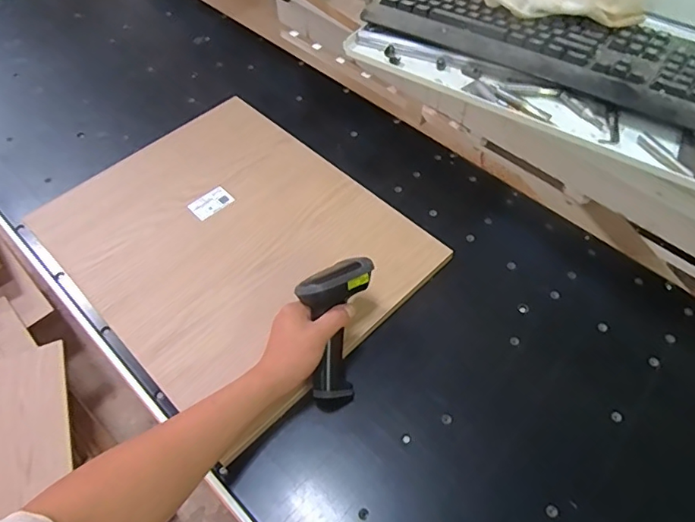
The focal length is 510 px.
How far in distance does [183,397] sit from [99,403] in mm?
1277

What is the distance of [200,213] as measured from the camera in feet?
2.57

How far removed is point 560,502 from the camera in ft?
1.82

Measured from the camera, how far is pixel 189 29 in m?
1.11

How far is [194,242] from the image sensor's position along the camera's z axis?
2.450 feet

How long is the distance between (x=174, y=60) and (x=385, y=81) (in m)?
0.86

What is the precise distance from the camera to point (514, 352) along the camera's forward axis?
657 millimetres

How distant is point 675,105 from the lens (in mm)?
552

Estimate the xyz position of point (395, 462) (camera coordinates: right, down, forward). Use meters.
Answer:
(0.055, 0.229, 0.585)

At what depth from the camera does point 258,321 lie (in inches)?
26.18

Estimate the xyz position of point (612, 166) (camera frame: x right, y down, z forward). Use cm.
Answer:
(53.1, -18.9, 102.8)

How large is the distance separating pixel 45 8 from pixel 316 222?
39.06 inches

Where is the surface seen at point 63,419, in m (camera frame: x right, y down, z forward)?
(-0.711, 0.397, 1.284)

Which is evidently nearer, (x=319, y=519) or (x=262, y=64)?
(x=319, y=519)

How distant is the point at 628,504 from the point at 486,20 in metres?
0.59

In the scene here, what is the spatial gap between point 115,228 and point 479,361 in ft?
1.83

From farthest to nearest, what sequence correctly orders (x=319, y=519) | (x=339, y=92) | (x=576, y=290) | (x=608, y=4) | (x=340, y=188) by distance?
(x=339, y=92), (x=340, y=188), (x=576, y=290), (x=608, y=4), (x=319, y=519)

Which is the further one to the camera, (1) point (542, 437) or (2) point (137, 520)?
(1) point (542, 437)

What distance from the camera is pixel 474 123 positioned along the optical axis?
1209mm

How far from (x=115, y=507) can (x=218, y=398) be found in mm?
133

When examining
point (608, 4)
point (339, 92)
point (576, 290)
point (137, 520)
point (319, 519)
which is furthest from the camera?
point (339, 92)

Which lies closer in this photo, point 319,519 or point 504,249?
point 319,519

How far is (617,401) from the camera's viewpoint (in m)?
0.62
